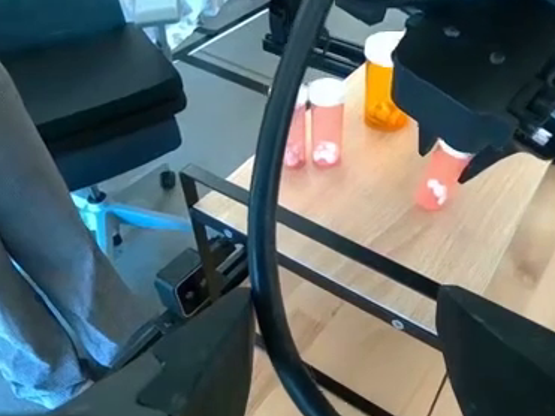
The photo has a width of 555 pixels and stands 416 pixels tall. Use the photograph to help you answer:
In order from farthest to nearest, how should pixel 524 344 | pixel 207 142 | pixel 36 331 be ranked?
pixel 207 142, pixel 36 331, pixel 524 344

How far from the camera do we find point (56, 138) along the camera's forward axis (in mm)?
1067

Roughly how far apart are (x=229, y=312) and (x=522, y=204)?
300 millimetres

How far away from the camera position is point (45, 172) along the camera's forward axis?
2.842 ft

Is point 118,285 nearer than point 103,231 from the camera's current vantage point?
Yes

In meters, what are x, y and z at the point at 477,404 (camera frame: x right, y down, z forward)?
(0.037, 0.036, 0.085)

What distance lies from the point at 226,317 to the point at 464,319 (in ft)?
0.147

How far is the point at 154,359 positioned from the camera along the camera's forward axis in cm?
7.0

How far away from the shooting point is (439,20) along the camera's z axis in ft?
0.606

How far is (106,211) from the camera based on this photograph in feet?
4.559

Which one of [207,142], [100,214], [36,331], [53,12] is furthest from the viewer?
[207,142]

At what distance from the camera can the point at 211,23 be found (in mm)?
2704

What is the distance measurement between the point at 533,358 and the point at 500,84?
12.8 cm

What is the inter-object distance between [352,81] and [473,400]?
1.310 feet

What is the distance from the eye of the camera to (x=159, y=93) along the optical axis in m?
1.112

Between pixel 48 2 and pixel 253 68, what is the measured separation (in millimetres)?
1183

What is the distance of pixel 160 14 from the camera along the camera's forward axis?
1.062 m

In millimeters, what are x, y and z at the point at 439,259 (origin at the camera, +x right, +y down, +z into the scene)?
(101, 32, 295)

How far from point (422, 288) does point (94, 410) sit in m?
0.212

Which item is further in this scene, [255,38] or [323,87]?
[255,38]

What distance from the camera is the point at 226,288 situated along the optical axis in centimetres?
45.1

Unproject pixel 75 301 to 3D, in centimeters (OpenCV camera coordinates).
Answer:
(-42.0, 19.6, 102.8)
